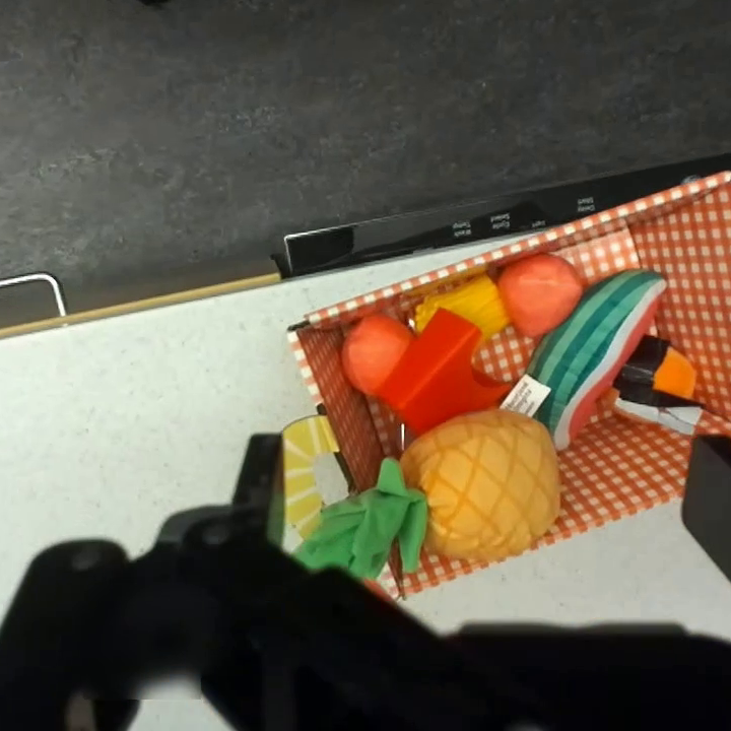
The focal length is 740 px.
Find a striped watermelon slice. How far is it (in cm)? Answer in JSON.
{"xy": [591, 349], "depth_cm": 46.6}
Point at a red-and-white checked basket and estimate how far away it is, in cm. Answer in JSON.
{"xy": [712, 273], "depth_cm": 45.3}
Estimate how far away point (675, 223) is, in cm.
46.4
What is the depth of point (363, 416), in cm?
49.1
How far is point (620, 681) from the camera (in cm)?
8.7
